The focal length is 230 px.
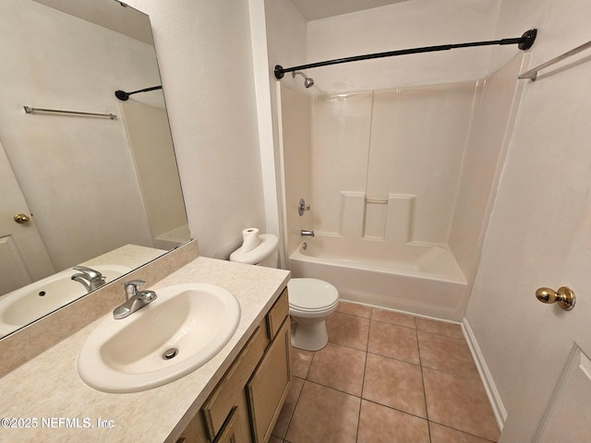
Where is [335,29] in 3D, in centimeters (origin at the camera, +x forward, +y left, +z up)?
(206, -36, 172)

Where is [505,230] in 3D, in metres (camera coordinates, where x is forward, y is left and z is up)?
(1.28, -1.17, -0.05)

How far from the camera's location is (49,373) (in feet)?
1.88

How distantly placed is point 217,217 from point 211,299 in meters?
0.59

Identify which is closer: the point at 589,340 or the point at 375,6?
the point at 589,340

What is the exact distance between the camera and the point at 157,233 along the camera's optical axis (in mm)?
992

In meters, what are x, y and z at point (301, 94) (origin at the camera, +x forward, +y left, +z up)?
(2.03, -0.05, 1.12)

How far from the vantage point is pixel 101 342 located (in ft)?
2.10

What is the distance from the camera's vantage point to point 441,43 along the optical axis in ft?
6.09

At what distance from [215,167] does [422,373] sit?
175 centimetres

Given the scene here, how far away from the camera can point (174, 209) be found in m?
1.07

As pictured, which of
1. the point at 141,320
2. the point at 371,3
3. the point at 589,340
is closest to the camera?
the point at 589,340

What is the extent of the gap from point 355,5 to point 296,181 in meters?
1.48

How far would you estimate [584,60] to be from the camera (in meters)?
0.82

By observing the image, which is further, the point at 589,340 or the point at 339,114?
the point at 339,114

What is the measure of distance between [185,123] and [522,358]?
72.3 inches

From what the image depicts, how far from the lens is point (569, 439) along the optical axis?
608mm

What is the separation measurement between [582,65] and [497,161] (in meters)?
0.63

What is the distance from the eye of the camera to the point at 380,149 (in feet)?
7.31

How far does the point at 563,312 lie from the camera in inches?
26.0

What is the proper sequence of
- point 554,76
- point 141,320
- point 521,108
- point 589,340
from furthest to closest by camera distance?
1. point 521,108
2. point 554,76
3. point 141,320
4. point 589,340

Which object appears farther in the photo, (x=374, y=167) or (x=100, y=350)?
(x=374, y=167)

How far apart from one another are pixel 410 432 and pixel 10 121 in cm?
190
